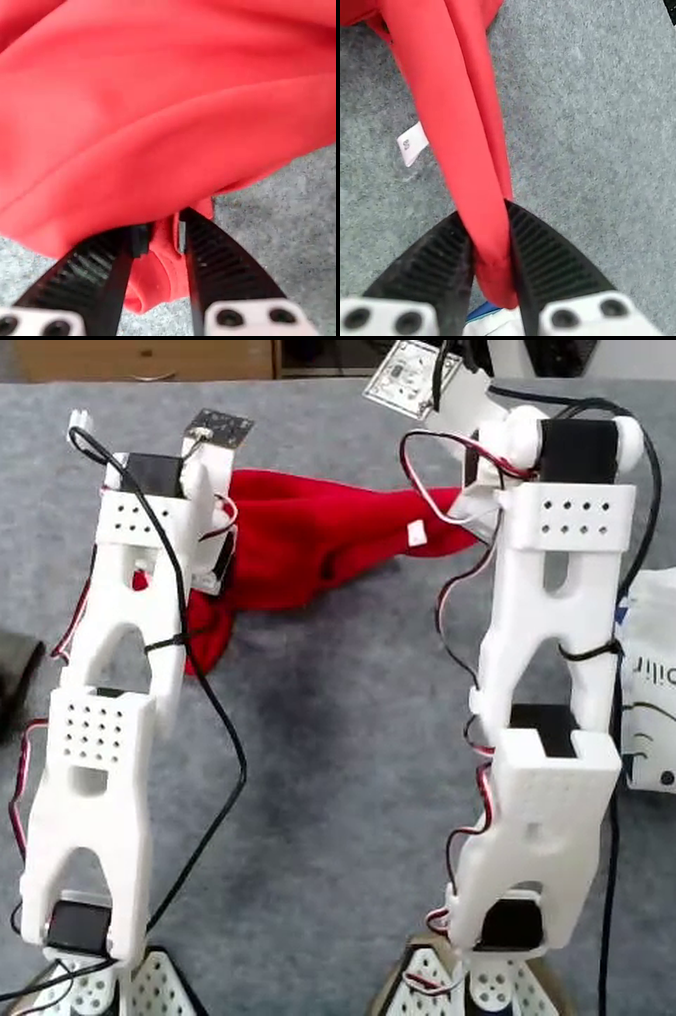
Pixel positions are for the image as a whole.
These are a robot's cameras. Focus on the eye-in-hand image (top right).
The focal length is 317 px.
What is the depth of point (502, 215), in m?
0.12
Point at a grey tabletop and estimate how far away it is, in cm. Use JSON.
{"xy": [612, 139], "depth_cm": 32.2}
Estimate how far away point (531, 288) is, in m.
0.09
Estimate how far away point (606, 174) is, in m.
0.33
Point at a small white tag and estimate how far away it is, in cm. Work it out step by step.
Location: (411, 144)
Edge pixels: (404, 132), (419, 153)
Size in the image = √((419 - 404)² + (153 - 132)²) = 26 px
Physical size ≈ 2.0 cm
Depth = focal length × physical size / size in the image = 317 × 2.0 / 26 = 24.4 cm
